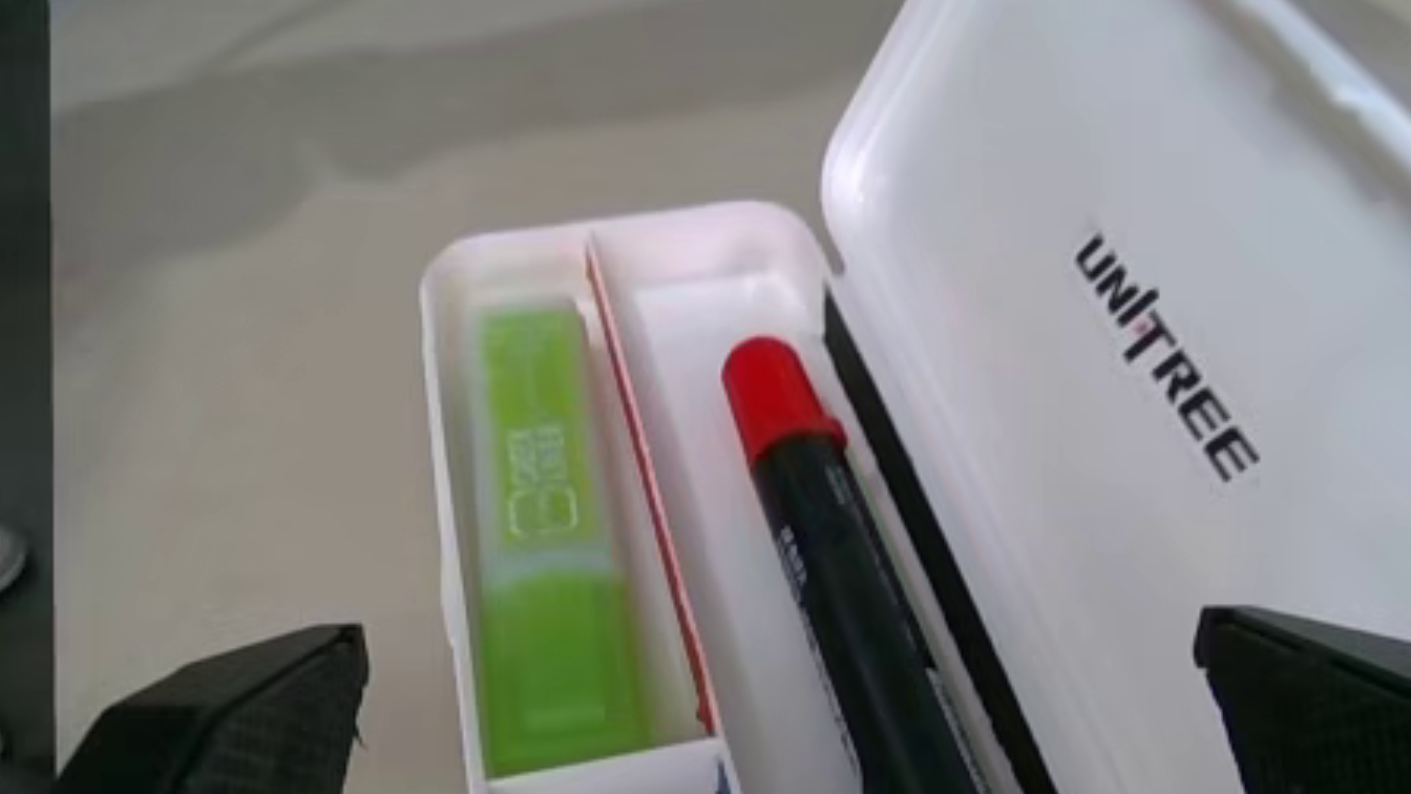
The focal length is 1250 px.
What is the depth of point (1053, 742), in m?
0.202
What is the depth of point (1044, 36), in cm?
21.6
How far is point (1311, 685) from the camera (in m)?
0.086
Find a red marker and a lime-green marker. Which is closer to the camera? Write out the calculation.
Red marker: at (864, 634), depth ≈ 20.3 cm
Lime-green marker: at (540, 530), depth ≈ 22.4 cm
Depths: 20.3 < 22.4
Closer to the camera: red marker
